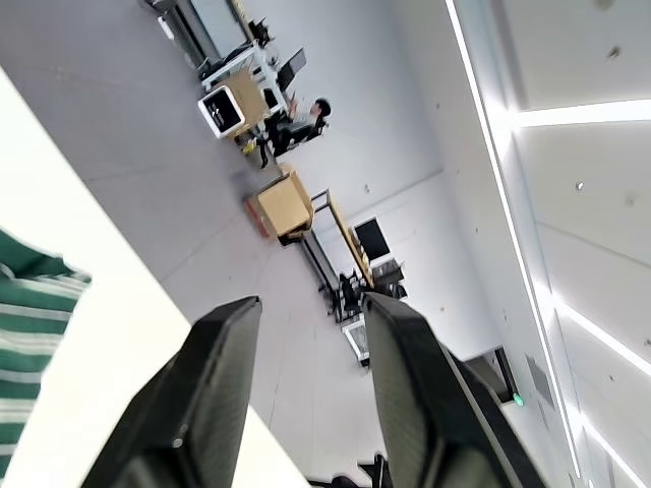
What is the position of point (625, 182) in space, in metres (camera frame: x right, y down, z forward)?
(2.049, -0.575, 2.067)

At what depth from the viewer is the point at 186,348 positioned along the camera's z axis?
0.070 m

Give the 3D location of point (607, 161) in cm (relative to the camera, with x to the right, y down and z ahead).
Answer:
(198.4, -74.0, 213.0)

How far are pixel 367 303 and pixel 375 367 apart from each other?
0.060 ft

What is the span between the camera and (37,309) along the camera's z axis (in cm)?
23.5

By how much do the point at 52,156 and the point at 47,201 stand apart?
0.065 m

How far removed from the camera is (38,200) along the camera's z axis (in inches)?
10.97

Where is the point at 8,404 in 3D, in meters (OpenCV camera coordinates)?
(-0.209, 0.091, 0.200)

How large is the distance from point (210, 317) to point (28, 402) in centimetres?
23.6

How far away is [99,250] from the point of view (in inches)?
12.83

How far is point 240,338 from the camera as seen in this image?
80 millimetres

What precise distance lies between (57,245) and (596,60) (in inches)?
114.93

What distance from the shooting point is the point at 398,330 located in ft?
0.230

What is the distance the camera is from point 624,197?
211.0cm

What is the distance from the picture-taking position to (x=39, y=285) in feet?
0.798

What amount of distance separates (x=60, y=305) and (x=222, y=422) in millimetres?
272

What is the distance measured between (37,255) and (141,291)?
0.386ft

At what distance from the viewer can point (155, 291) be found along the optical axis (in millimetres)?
383
